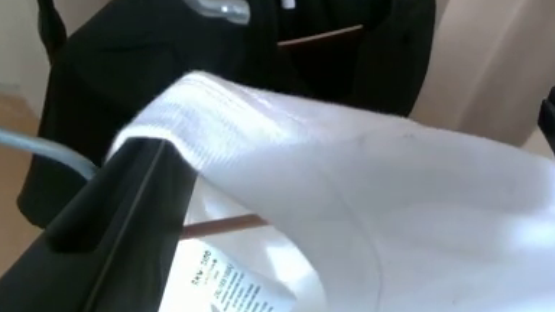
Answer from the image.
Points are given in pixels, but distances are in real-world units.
Give me the direct distance from pixel <545, 61> to pixel <81, 44>. Round it.
0.57 m
What's the distance to pixel <109, 90> from the camera position? Round it.
0.46 m
Is pixel <487, 81> farther from the camera than pixel <81, 44>? True or false?
True
What's the depth of pixel <330, 7> in this frame? Round it.
0.49 m
Depth of pixel <284, 38> from the viewer? Round it.
0.49 m
